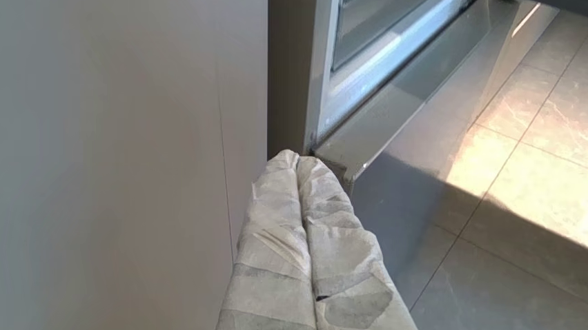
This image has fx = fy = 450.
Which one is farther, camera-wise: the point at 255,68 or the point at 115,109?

The point at 255,68.

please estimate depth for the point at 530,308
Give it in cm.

Around 126.1cm.

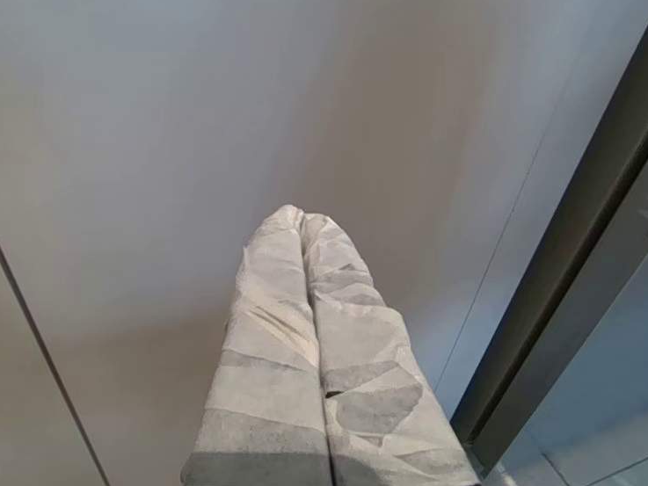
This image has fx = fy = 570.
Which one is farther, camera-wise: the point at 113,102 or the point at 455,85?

The point at 455,85.

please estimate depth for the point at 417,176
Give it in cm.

Around 52.2cm.

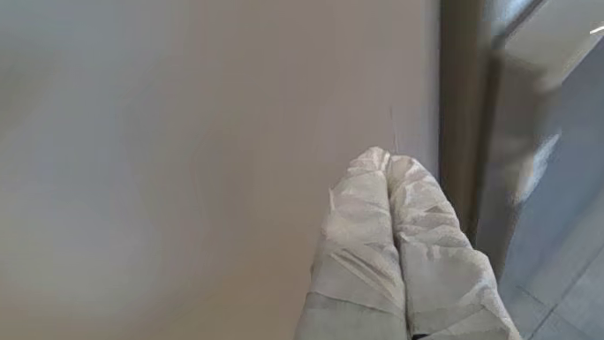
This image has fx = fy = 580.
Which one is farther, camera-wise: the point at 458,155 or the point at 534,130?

The point at 458,155.

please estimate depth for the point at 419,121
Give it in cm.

Around 54.4cm.

